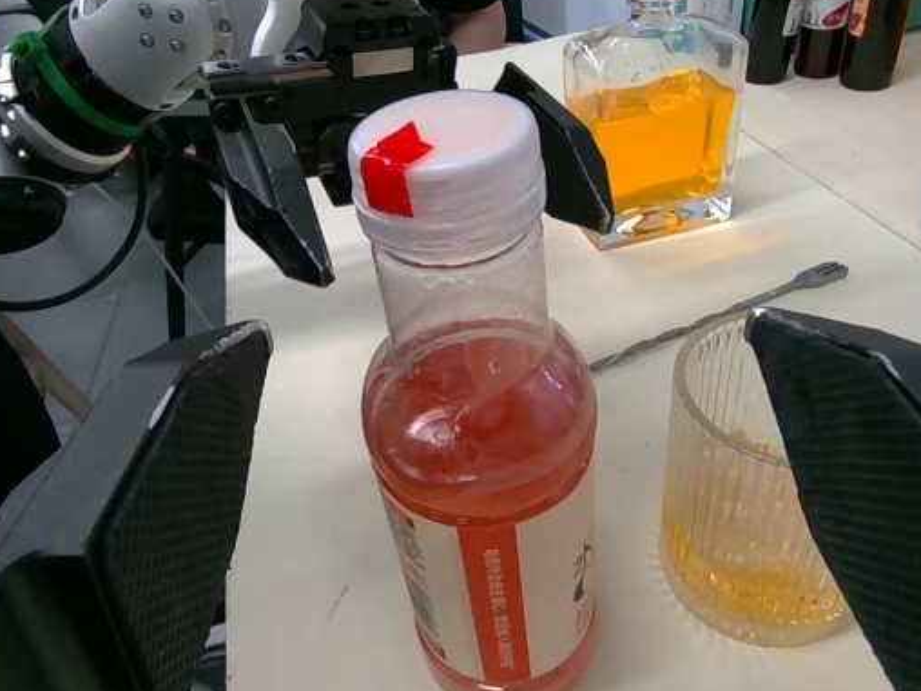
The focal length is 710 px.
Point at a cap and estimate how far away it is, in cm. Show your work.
Position in the image: (448, 175)
Opposite edges: (354, 190), (543, 163)
Size in pixels = √((543 - 354)² + (190 - 163)²) = 191 px
True size ≈ 3.6 cm
Distance from the camera = focal length × true size / size in pixels = 710 × 3.6 / 191 = 13.4 cm
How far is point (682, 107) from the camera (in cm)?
39.6
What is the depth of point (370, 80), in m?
0.21
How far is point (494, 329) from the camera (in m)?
0.15
